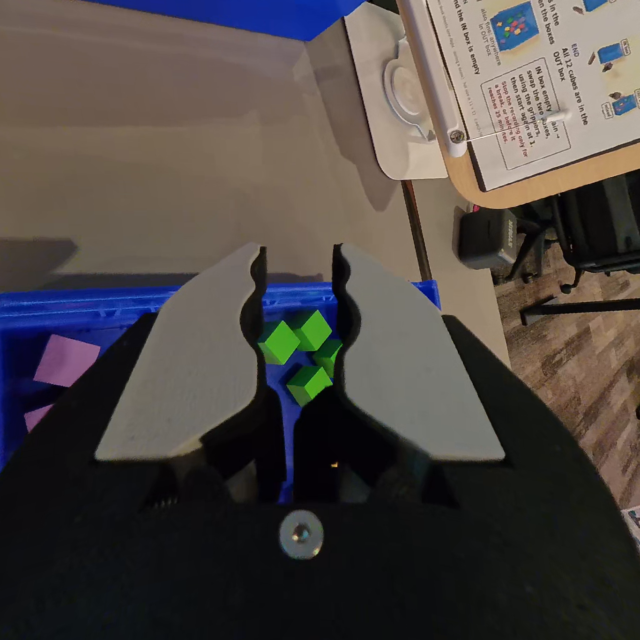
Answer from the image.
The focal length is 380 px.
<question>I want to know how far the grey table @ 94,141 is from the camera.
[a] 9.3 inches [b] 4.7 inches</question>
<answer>a</answer>
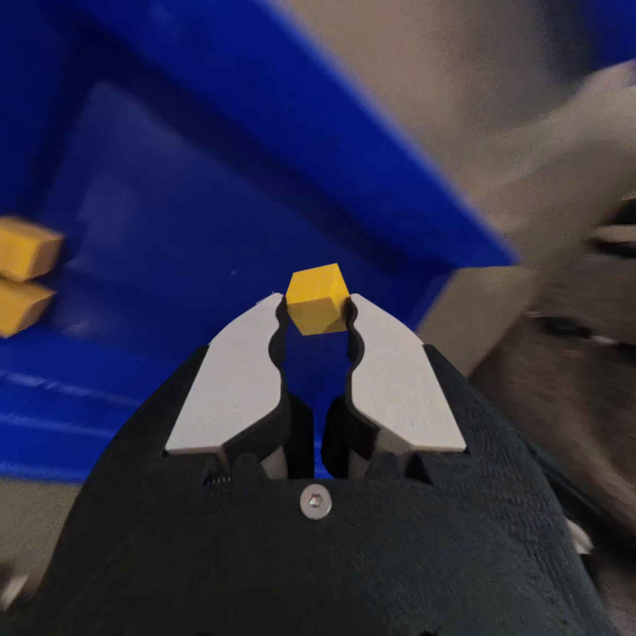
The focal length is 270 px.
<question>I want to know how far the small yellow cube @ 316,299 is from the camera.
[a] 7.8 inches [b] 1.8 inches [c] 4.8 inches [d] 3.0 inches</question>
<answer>c</answer>
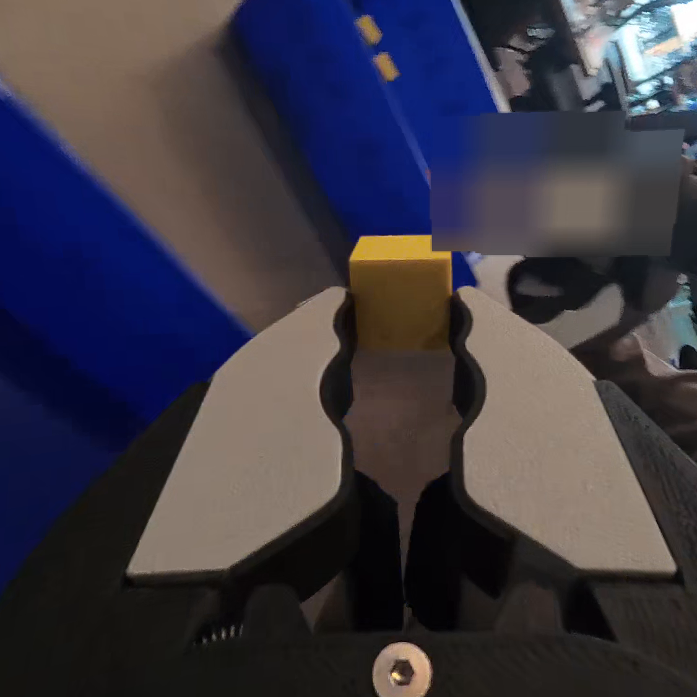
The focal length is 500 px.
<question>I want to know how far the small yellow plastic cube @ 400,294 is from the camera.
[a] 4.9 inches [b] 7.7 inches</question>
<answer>a</answer>
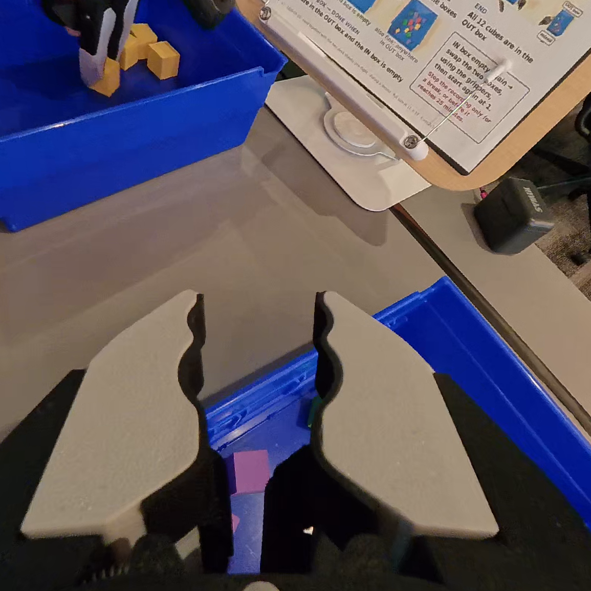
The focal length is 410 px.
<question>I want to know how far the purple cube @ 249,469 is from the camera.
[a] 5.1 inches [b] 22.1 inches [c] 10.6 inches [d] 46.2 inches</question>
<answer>c</answer>
